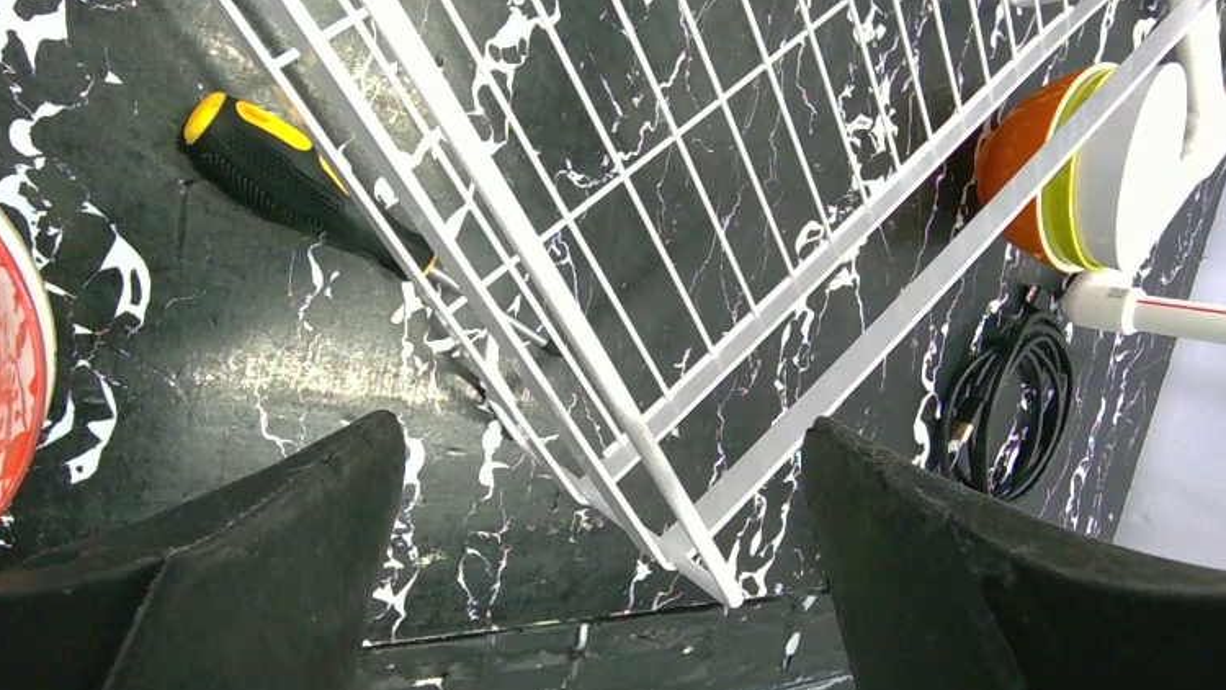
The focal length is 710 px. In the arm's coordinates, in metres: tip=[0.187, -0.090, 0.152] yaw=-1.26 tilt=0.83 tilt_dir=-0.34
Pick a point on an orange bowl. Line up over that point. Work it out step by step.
Orange bowl: at (1015, 139)
Going straight down, the gripper lands at: (531, 386)
Offset right in the image ~ 0.339 m
Offset up in the image ~ 0.068 m
Image right, in the arm's axes = (cos(yaw), sin(yaw)) = (cos(-1.26), sin(-1.26)) = (0.306, -0.952)
Image up, in the arm's axes = (-sin(yaw), cos(yaw)) = (0.952, 0.306)
Move = offset right * image right + offset up * image up = 0.339 * (0.306, -0.952) + 0.068 * (0.952, 0.306) = (0.168, -0.302) m
New position = tip + move = (0.187, -0.090) + (0.168, -0.302) = (0.355, -0.392) m
Distance to move = sqrt(0.168**2 + (-0.302)**2) = 0.346 m
Lined up before the move (within 0.02 m)? 0.346 >= 0.02, so no
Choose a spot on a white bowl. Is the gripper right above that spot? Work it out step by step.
White bowl: at (1132, 151)
Going straight down, the gripper lands at: (531, 386)
Offset right in the image ~ 0.339 m
Offset up in the image ~ 0.061 m
Image right, in the arm's axes = (cos(yaw), sin(yaw)) = (cos(-1.26), sin(-1.26)) = (0.306, -0.952)
Image up, in the arm's axes = (-sin(yaw), cos(yaw)) = (0.952, 0.306)
Move = offset right * image right + offset up * image up = 0.339 * (0.306, -0.952) + 0.061 * (0.952, 0.306) = (0.162, -0.304) m
New position = tip + move = (0.187, -0.090) + (0.162, -0.304) = (0.349, -0.394) m
Distance to move = sqrt(0.162**2 + (-0.304)**2) = 0.344 m
Lined up (within 0.02 m)? 0.344 >= 0.02, so no
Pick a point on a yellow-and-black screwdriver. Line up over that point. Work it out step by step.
Yellow-and-black screwdriver: at (250, 151)
Going straight down, the gripper lands at: (531, 386)
Offset right in the image ~ -0.047 m
Offset up in the image ~ 0.057 m
Image right, in the arm's axes = (cos(yaw), sin(yaw)) = (cos(-1.26), sin(-1.26)) = (0.306, -0.952)
Image up, in the arm's axes = (-sin(yaw), cos(yaw)) = (0.952, 0.306)
Move = offset right * image right + offset up * image up = -0.047 * (0.306, -0.952) + 0.057 * (0.952, 0.306) = (0.040, 0.062) m
New position = tip + move = (0.187, -0.090) + (0.040, 0.062) = (0.227, -0.028) m
Distance to move = sqrt(0.040**2 + 0.062**2) = 0.074 m
Lined up before the move (within 0.02 m)? 0.074 >= 0.02, so no
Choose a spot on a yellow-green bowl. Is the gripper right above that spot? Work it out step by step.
Yellow-green bowl: at (1060, 224)
Going straight down, the gripper lands at: (531, 386)
Offset right in the image ~ 0.338 m
Offset up in the image ~ 0.023 m
Image right, in the arm's axes = (cos(yaw), sin(yaw)) = (cos(-1.26), sin(-1.26)) = (0.306, -0.952)
Image up, in the arm's axes = (-sin(yaw), cos(yaw)) = (0.952, 0.306)
Move = offset right * image right + offset up * image up = 0.338 * (0.306, -0.952) + 0.023 * (0.952, 0.306) = (0.125, -0.315) m
New position = tip + move = (0.187, -0.090) + (0.125, -0.315) = (0.312, -0.405) m
Distance to move = sqrt(0.125**2 + (-0.315)**2) = 0.339 m
Lined up (within 0.02 m)? 0.339 >= 0.02, so no
